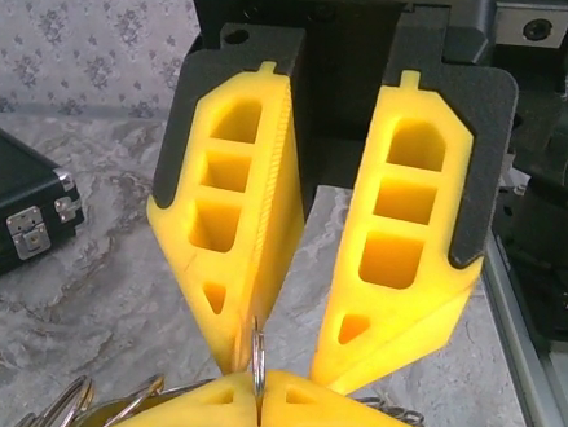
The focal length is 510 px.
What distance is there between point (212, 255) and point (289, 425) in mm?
41

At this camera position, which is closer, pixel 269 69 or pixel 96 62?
pixel 269 69

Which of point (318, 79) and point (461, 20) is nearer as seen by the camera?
point (461, 20)

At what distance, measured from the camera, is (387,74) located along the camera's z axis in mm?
106

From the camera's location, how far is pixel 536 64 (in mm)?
128

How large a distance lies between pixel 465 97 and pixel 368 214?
0.03 metres

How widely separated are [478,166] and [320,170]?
0.219 feet

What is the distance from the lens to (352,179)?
0.16 metres

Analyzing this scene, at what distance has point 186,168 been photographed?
10.8cm

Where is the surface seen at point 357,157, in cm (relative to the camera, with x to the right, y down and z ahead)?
(2.1, -1.7, 15.1)

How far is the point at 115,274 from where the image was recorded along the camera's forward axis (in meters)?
0.41

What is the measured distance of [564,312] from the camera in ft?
1.20

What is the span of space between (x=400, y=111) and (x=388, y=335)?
0.143 feet

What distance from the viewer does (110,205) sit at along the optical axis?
49.1cm

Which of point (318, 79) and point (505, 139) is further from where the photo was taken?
point (318, 79)

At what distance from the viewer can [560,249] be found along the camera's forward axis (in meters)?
0.39

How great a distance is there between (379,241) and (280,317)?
0.28 metres

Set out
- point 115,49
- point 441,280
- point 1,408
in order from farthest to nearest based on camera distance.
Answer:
point 115,49
point 1,408
point 441,280

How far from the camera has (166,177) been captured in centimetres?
10.9

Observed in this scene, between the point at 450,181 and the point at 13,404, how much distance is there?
315mm

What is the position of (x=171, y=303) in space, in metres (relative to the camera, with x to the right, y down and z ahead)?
(-0.086, 0.068, 0.381)

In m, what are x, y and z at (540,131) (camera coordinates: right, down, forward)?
(0.066, -0.021, 0.135)

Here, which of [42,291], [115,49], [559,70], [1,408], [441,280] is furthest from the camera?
[115,49]
